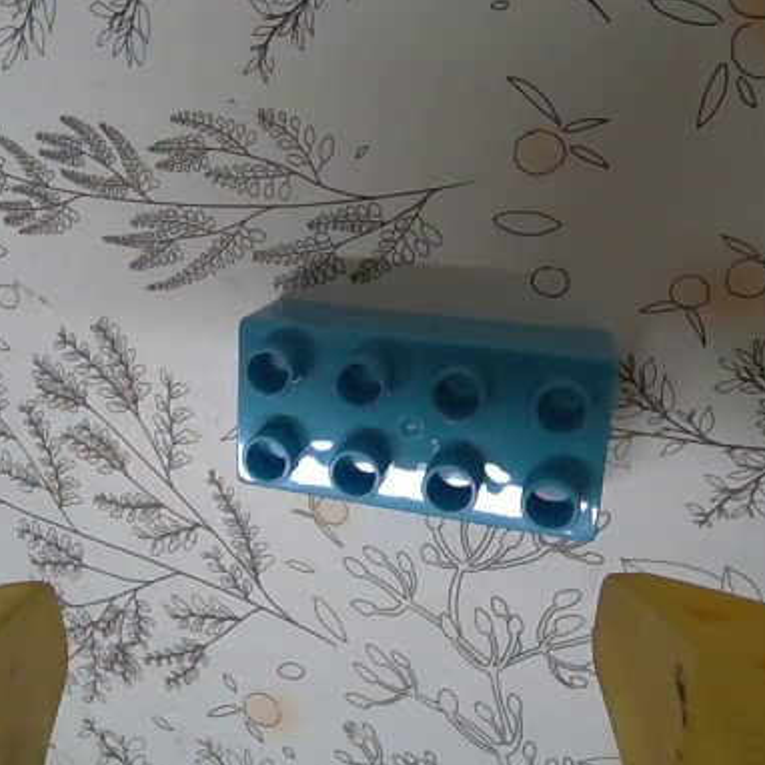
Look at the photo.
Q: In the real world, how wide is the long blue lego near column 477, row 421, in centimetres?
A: 3.4cm
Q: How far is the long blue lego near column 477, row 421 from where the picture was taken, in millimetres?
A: Approximately 128mm.
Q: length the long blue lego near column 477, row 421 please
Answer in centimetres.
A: It measures roughly 6.2cm.
